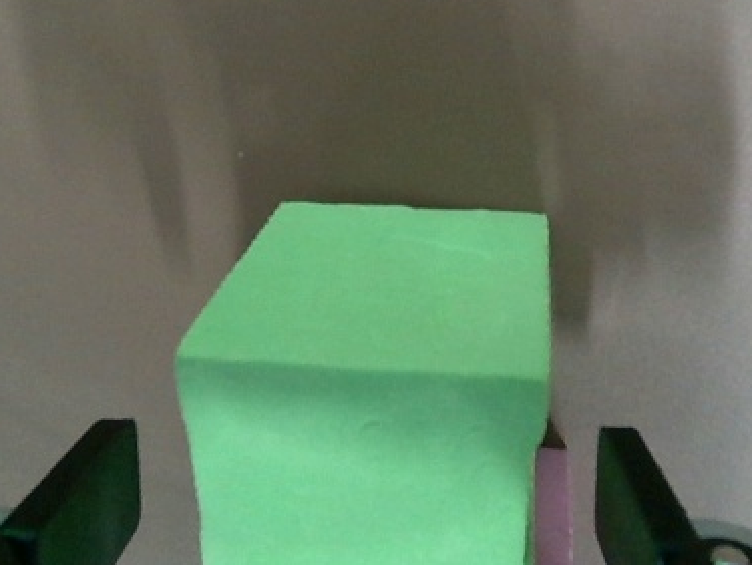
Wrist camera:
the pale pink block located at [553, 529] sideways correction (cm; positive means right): 4.4
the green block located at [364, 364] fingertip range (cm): 5.7
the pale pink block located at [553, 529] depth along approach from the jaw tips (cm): 2.5
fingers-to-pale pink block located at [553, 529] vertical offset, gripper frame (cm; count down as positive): 2.9
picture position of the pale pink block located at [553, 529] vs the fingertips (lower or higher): lower
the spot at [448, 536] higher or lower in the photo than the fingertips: lower
